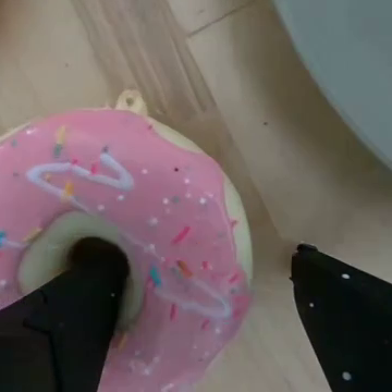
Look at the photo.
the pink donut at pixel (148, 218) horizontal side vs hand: Left.
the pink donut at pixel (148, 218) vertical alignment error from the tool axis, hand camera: 0.8 in up.
